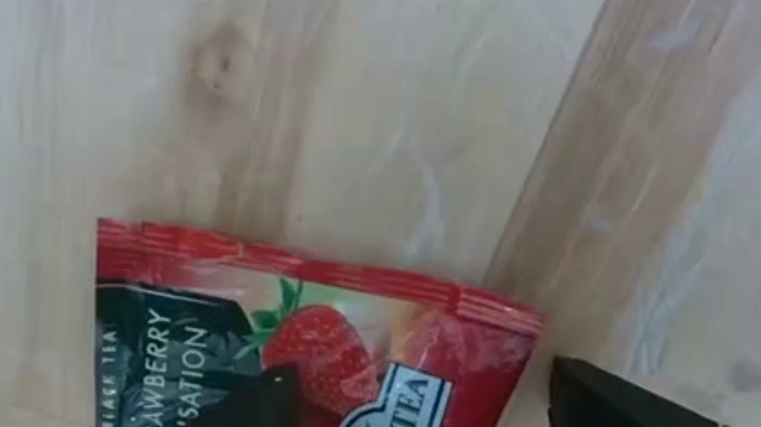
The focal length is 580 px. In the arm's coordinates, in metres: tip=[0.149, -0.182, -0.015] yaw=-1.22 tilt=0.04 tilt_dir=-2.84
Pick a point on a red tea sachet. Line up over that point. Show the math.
Red tea sachet: pixel (307, 392)
Where the gripper would land: (419, 374)
Error right in the picture ≈ -0.021 m
Error up in the picture ≈ 0.002 m
Picture right, in the arm's axes = (cos(yaw), sin(yaw)) = (cos(-1.22), sin(-1.22)) = (0.344, -0.939)
Picture up, in the arm's axes = (-sin(yaw), cos(yaw)) = (0.939, 0.344)
Move = error right × picture right + error up × picture up = -0.021 × (0.344, -0.939) + 0.002 × (0.939, 0.344) = (-0.005, 0.020) m
Goal = tip + move = (0.149, -0.182) + (-0.005, 0.020) = (0.144, -0.162) m
Distance to move = √((-0.005)² + 0.020²) = 0.021 m
Lined up already (within 0.02 m)? 0.021 ≥ 0.02, so no
